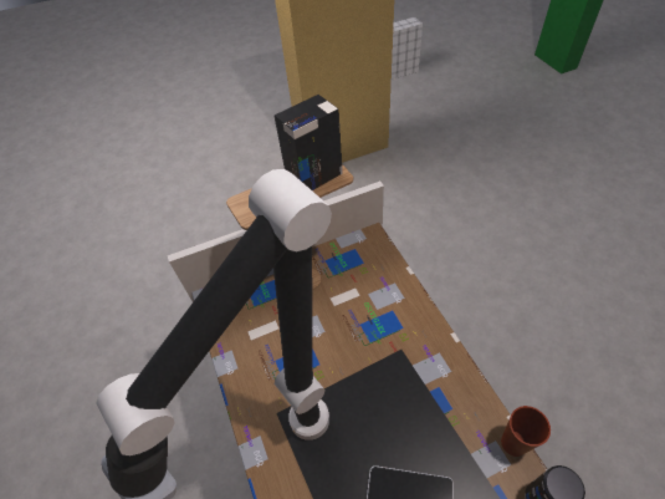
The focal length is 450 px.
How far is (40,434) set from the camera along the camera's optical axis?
160.4 cm

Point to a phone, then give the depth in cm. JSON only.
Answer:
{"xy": [410, 494], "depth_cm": 83.0}

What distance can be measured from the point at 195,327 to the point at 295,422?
1.626 ft

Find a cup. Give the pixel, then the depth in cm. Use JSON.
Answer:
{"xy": [526, 429], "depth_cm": 86.6}

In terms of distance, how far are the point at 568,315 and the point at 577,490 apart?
117.3 centimetres

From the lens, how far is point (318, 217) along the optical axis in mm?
476

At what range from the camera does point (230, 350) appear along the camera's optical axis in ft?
3.468

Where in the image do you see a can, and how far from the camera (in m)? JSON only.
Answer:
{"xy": [554, 492], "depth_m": 0.718}

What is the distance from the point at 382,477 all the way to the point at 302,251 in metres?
0.566

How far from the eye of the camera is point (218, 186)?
234.7cm

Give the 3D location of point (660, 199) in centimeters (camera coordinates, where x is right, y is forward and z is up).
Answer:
(155.7, 210.0, 23.6)

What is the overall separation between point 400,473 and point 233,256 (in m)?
0.609

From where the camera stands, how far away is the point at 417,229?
6.827 ft

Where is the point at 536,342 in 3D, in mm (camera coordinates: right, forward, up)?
(778, 1689, -356)

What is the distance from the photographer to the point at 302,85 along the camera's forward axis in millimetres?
1981

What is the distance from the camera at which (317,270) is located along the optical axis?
1.184m

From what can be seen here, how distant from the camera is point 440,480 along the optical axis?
0.841 meters

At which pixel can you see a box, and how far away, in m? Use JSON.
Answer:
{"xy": [311, 141], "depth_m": 0.825}
